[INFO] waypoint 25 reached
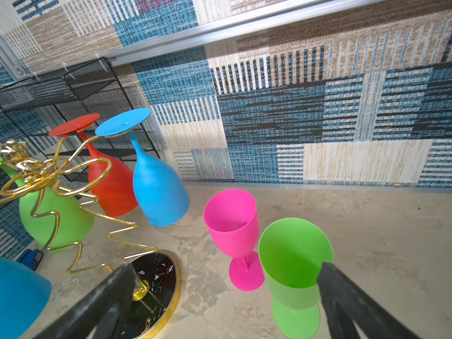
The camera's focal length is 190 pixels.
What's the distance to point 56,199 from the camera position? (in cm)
27.1 centimetres
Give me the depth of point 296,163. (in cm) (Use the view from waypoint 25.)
53.2 centimetres
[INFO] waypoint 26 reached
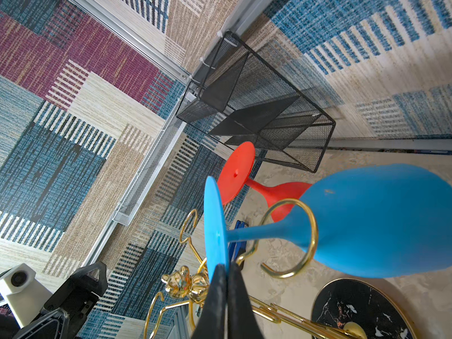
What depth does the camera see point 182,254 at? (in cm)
78.4 centimetres
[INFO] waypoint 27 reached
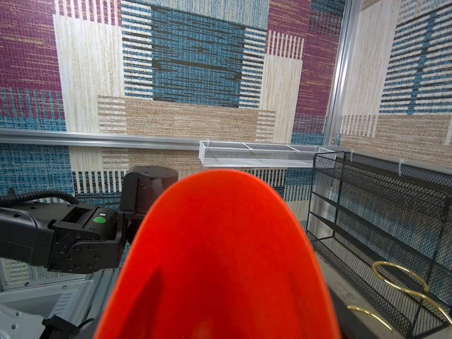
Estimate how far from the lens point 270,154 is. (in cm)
63.2 centimetres
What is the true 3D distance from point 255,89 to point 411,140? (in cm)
43.1 centimetres
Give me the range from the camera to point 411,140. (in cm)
48.6 centimetres
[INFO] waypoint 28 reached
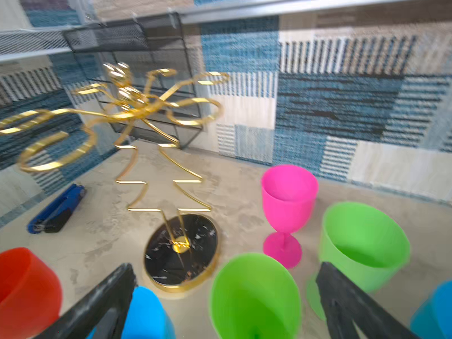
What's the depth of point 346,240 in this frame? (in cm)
27.0 centimetres
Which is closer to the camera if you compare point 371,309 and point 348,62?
point 371,309
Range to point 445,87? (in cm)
35.2 centimetres
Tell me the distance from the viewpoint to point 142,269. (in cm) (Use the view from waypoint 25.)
41.5 centimetres
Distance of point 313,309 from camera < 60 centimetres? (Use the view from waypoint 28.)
yes
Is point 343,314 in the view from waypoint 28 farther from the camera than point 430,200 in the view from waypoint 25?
no
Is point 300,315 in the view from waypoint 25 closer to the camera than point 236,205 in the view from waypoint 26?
yes
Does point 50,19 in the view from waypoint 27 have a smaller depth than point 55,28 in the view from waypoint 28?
yes
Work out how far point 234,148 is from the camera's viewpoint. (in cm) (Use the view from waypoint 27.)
59.0 centimetres
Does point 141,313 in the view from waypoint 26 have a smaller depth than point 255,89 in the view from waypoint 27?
no
